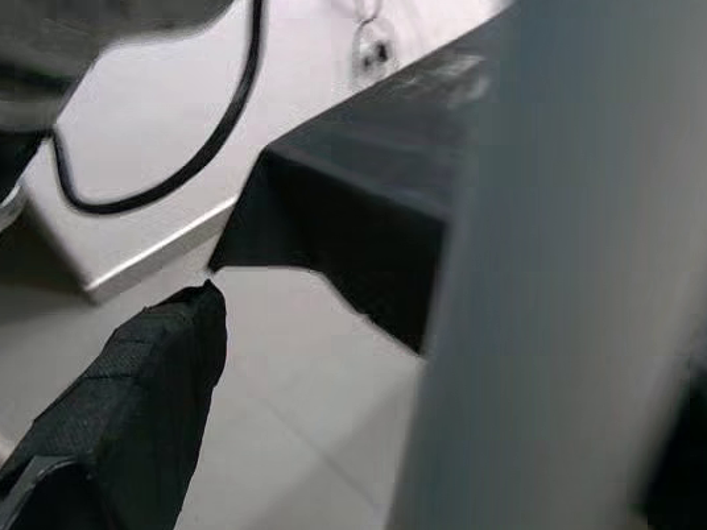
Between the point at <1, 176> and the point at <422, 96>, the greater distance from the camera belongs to the point at <422, 96>.
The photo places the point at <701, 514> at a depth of 0.067 metres.
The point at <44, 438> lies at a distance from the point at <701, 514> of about 0.080 metres.
